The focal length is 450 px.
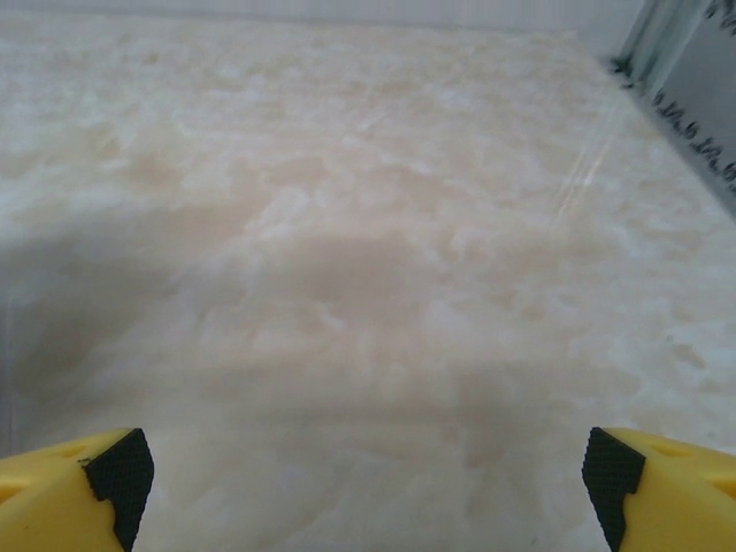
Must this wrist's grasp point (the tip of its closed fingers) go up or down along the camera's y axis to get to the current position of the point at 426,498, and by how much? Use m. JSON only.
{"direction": "down", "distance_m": 0.039}

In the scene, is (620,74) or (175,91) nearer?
(175,91)

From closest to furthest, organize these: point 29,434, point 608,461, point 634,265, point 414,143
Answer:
point 608,461
point 29,434
point 634,265
point 414,143

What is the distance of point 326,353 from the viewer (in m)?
0.19

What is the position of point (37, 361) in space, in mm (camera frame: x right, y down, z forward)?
(-129, 32, 175)

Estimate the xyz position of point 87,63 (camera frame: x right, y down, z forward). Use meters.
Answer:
(-0.205, -0.159, 0.327)

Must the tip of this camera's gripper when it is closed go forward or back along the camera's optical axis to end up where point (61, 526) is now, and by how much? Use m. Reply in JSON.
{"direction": "back", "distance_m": 0.026}

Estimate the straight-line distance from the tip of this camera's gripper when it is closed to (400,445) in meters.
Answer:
0.08

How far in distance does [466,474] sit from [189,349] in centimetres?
11.7

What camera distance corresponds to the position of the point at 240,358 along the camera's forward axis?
182 millimetres

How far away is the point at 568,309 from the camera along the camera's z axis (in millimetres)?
212

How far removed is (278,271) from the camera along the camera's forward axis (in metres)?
0.21

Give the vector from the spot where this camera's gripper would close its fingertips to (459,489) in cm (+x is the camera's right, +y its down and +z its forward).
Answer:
(3.1, 3.7, 6.3)

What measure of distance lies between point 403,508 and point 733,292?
20.2 cm

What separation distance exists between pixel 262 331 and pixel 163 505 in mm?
72

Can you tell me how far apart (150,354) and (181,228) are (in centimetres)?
7.3

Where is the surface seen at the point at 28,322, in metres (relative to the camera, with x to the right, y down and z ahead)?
(-0.141, 0.017, 0.186)

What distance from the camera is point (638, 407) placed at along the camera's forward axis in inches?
7.12

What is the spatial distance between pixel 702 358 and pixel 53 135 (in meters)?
0.37

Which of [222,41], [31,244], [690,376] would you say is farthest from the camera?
[222,41]

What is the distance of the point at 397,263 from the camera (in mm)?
222

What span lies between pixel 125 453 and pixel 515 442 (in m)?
0.13

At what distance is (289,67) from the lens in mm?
346

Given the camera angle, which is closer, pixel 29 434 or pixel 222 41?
pixel 29 434

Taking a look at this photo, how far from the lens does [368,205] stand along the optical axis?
0.816 feet

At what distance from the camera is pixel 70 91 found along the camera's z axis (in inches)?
11.88

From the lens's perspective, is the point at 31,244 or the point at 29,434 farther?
the point at 31,244
